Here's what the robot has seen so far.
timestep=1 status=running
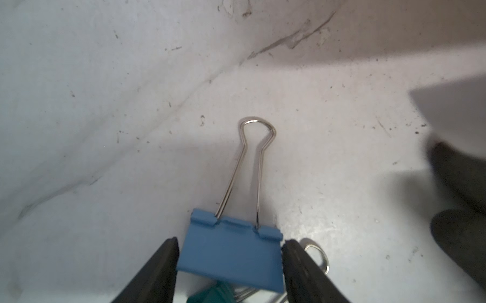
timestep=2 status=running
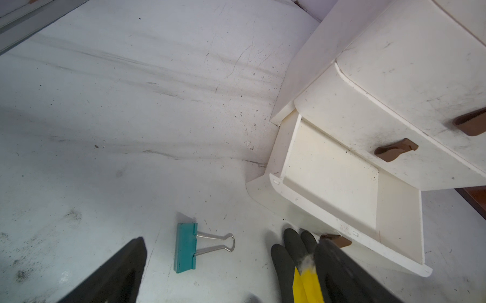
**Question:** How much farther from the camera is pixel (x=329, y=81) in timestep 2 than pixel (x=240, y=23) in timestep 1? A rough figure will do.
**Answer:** 11 centimetres

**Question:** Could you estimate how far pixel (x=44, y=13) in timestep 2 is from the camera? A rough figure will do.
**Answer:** 26 centimetres

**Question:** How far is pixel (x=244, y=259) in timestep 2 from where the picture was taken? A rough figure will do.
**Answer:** 26 centimetres

